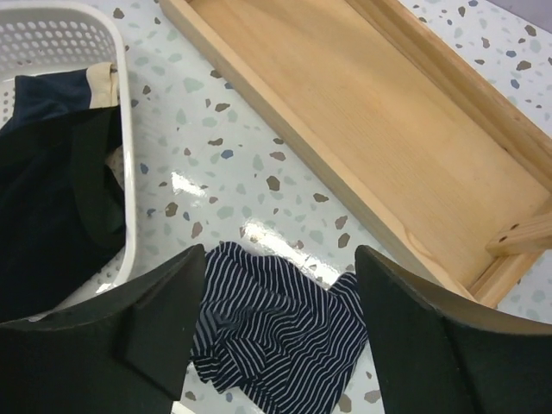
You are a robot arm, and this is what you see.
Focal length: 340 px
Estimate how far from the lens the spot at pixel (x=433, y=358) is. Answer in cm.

7.4 cm.

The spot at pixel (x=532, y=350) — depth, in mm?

47 mm.

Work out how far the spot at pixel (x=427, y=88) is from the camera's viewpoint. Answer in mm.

472 mm.

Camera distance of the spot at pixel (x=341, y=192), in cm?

40.7 cm.

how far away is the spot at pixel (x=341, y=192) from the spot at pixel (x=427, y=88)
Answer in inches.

8.3 in.

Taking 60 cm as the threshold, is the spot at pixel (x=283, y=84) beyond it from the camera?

No.

